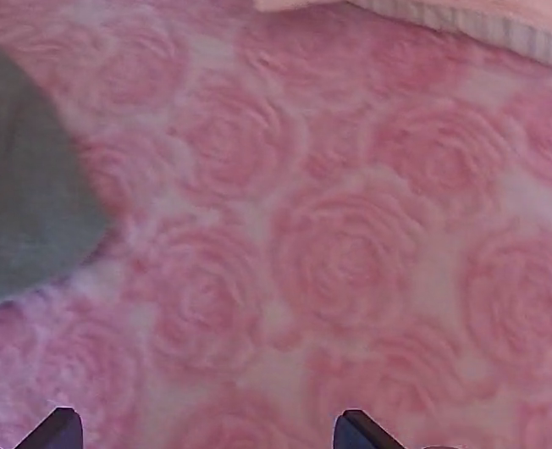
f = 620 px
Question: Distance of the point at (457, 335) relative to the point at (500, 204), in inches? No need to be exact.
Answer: The segment joining the point at (500, 204) and the point at (457, 335) has a length of 5 in.

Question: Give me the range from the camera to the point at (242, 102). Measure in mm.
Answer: From the viewpoint of this photo, the point at (242, 102) is 584 mm away.

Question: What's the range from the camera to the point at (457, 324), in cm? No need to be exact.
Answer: The z-distance from the camera to the point at (457, 324) is 47 cm.

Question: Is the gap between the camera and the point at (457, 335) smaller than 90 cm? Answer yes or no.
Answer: Yes.

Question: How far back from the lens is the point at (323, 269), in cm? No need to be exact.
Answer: The camera is separated from the point at (323, 269) by 49 cm.

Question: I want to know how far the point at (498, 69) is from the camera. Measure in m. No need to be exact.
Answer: The z-distance from the camera to the point at (498, 69) is 0.60 m.

